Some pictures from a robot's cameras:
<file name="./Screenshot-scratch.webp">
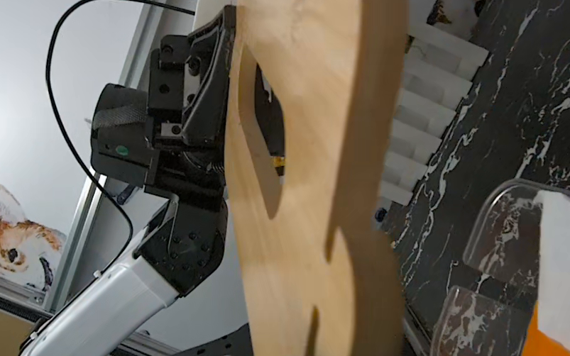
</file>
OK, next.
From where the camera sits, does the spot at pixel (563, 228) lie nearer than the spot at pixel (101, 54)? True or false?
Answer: true
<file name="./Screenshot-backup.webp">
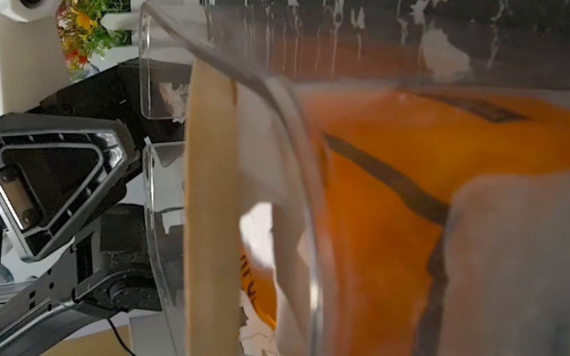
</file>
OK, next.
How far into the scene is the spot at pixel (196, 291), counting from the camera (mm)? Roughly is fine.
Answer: Approximately 76 mm.
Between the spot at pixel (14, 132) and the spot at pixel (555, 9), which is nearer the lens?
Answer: It looks like the spot at pixel (555, 9) is nearer.
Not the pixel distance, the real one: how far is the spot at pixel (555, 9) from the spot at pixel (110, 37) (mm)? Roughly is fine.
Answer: The distance is about 498 mm.
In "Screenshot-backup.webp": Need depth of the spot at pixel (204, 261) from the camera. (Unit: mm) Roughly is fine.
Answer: It's 75 mm away.
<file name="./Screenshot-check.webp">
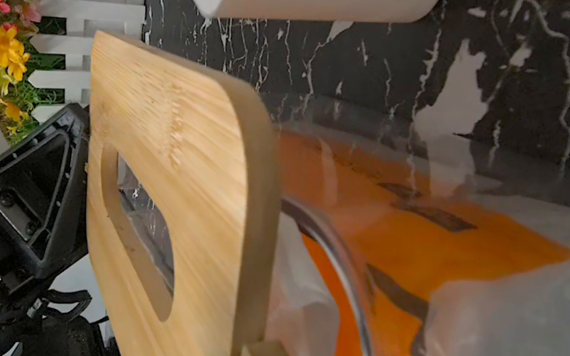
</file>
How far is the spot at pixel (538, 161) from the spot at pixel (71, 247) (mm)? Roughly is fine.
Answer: Straight line: 225 mm.
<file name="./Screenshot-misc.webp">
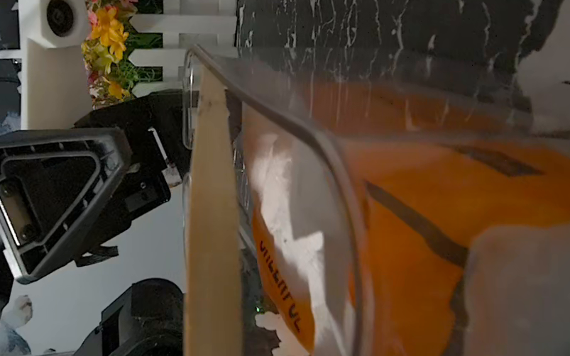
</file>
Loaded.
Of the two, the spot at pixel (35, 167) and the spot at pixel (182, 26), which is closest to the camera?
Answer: Closer: the spot at pixel (35, 167)
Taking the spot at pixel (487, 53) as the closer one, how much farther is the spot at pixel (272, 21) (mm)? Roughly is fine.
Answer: The spot at pixel (272, 21) is farther by 227 mm.
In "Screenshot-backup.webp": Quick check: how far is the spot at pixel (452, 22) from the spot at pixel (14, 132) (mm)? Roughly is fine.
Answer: Roughly 197 mm in a straight line.
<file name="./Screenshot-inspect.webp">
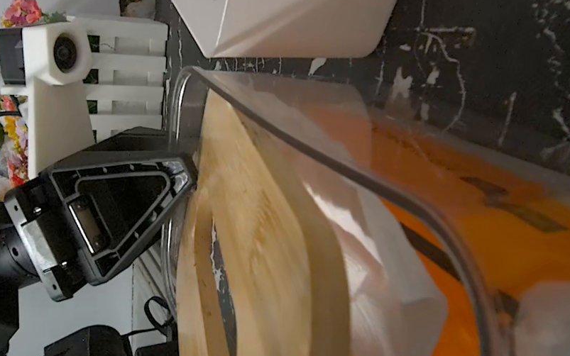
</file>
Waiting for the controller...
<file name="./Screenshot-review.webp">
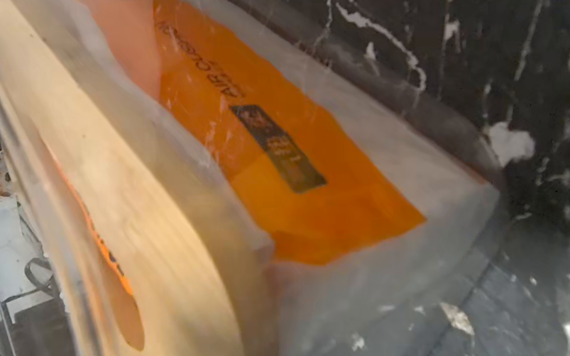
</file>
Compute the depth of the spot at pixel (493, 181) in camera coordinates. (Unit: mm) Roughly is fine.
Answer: About 131 mm from the camera.
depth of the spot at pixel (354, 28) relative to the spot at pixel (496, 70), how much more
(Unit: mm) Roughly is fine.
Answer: 28 mm, approximately.
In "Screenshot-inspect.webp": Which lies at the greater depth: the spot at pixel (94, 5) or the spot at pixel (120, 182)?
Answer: The spot at pixel (94, 5), it's more distant.
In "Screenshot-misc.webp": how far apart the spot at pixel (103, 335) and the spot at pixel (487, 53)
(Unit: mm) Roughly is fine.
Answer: That's roughly 371 mm.
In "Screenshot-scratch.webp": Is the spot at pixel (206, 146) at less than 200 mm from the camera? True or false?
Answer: false
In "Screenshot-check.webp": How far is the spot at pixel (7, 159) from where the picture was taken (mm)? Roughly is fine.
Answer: 258 mm or so.
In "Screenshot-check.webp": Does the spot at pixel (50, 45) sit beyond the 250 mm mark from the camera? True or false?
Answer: true
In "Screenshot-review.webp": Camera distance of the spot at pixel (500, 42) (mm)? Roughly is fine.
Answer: Roughly 122 mm.
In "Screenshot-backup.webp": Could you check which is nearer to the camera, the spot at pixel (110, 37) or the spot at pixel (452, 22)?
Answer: The spot at pixel (452, 22) is the nearer one.
